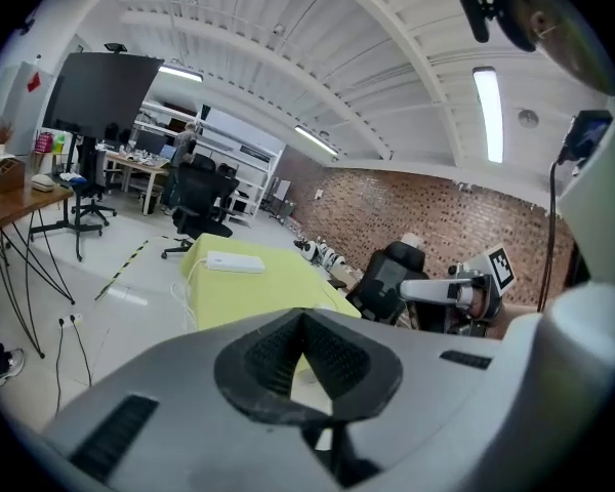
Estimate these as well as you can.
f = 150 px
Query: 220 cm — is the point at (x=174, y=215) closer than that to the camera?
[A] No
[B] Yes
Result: B
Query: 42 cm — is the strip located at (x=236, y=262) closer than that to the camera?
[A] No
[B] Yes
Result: A
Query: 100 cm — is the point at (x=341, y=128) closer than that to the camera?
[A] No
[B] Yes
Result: A
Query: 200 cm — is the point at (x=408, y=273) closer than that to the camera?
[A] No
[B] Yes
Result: B
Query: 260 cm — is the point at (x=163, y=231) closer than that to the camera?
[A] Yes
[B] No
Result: A
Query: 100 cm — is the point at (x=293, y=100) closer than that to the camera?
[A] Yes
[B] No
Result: B
